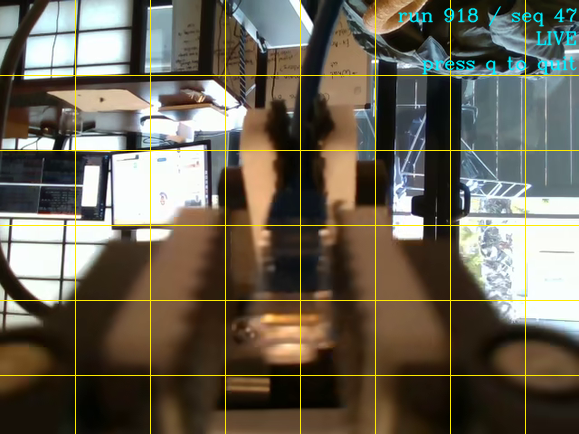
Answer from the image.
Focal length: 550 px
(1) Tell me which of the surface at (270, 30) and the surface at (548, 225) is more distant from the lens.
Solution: The surface at (548, 225)
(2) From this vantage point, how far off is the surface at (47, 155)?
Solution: 7.6 feet
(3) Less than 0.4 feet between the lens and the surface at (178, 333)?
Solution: Yes
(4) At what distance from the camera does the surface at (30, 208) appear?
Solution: 7.6 feet
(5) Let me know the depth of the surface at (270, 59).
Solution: 7.9 feet
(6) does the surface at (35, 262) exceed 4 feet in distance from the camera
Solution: Yes
